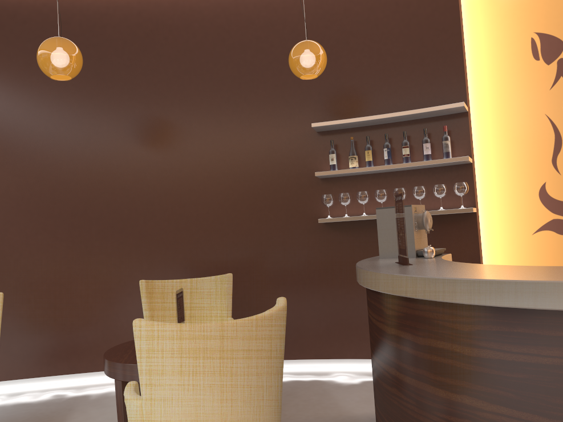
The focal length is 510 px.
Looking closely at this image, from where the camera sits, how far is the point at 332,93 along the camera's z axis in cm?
478

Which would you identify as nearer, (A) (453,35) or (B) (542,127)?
(A) (453,35)

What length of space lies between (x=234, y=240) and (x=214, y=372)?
292 cm

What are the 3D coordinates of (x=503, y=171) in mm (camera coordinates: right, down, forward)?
(2158, -379, 4912)

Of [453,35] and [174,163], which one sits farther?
[174,163]

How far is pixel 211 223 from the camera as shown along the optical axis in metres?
4.92

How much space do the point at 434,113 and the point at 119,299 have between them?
338cm

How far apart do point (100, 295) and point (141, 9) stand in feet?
9.32

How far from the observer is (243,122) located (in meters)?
4.93

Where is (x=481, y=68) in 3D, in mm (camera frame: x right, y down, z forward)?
(1989, -1420, 5023)

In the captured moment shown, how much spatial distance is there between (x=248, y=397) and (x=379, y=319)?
2.89ft

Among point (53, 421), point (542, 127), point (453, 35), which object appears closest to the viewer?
point (53, 421)

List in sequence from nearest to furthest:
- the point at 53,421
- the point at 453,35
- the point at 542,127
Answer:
the point at 53,421 → the point at 453,35 → the point at 542,127

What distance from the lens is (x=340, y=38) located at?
4.76m

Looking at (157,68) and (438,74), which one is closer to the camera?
(438,74)

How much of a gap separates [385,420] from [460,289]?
1037 mm

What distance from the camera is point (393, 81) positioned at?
4606mm

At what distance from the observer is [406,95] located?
4.56 meters

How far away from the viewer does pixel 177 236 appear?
4922 millimetres

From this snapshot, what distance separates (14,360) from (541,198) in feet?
16.9

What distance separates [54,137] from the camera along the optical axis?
488 centimetres

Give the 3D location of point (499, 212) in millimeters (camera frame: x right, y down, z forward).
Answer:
(2129, 19, 4936)

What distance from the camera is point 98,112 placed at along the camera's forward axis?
4.94 meters
